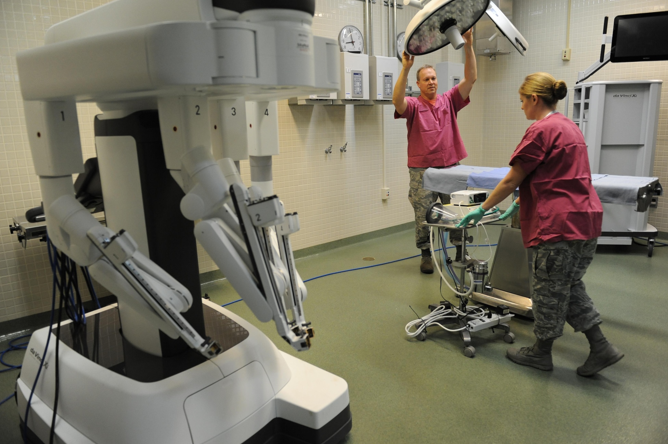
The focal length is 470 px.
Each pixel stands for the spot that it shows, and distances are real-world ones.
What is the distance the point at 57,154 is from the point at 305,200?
122 inches

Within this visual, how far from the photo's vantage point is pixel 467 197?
2789 millimetres

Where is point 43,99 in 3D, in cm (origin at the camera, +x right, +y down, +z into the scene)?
(-93, -40, 153)

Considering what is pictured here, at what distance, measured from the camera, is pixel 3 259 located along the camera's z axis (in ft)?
9.91

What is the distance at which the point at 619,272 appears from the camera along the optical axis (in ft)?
12.9

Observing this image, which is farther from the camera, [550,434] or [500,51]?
[500,51]

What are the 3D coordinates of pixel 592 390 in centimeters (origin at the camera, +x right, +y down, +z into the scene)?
(125, 82, 227)

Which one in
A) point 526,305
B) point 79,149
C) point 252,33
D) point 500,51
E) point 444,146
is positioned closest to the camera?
point 252,33

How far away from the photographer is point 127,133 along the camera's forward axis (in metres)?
1.67

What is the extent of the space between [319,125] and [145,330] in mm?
3154

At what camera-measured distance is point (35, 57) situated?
1.51m

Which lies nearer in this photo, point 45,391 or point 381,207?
point 45,391

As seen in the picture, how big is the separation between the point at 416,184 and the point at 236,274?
284 cm

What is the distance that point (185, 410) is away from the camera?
5.24 feet

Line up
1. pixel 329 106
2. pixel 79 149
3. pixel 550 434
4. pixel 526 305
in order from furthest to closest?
1. pixel 329 106
2. pixel 526 305
3. pixel 550 434
4. pixel 79 149

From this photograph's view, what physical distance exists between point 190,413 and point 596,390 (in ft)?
6.19

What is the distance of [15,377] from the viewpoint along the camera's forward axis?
2.58m

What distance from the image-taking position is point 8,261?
9.96 ft

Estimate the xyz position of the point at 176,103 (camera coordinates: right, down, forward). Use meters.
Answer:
(-0.48, -0.36, 1.44)

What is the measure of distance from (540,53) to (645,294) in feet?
11.4

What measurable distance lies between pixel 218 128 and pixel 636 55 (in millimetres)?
4192

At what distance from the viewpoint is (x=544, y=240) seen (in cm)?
229

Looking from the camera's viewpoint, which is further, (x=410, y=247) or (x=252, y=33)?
(x=410, y=247)
